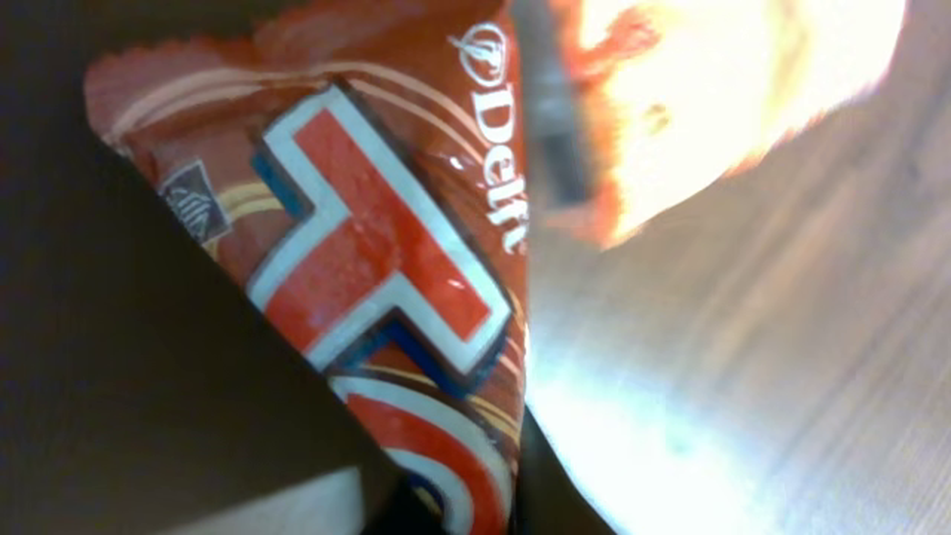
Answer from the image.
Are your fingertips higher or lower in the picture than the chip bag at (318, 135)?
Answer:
Lower
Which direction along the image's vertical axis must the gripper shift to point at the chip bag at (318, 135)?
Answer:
Up
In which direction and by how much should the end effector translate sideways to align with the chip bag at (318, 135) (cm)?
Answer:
2.1 cm left
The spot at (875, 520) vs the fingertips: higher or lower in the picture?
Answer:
Lower
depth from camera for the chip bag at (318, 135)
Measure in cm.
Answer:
6.7 cm
